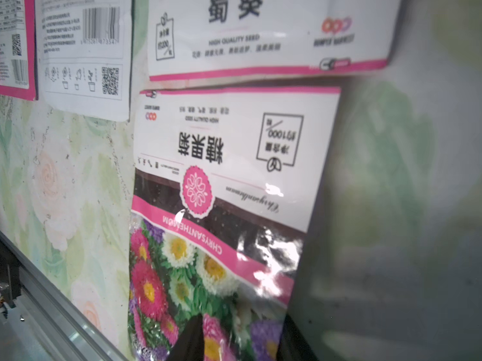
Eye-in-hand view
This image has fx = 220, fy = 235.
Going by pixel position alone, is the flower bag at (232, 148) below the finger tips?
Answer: No.
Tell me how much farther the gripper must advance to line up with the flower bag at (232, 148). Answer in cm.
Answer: Approx. 3.0 cm.
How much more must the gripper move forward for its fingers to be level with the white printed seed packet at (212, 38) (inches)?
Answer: Approx. 1.9 in.
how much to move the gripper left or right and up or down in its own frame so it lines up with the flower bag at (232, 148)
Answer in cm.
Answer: 0.2 cm left and 6.4 cm up.
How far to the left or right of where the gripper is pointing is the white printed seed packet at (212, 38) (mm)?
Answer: 10 mm left.
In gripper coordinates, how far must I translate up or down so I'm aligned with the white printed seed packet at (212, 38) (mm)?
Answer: 104 mm up.
